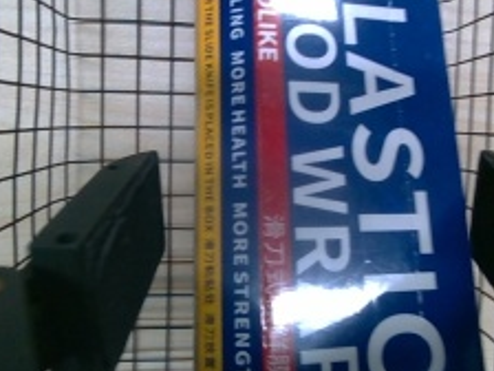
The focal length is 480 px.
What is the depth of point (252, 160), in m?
0.085
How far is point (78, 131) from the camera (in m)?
0.181
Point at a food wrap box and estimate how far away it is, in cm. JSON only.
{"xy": [338, 327], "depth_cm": 8.0}
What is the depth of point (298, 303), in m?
0.080
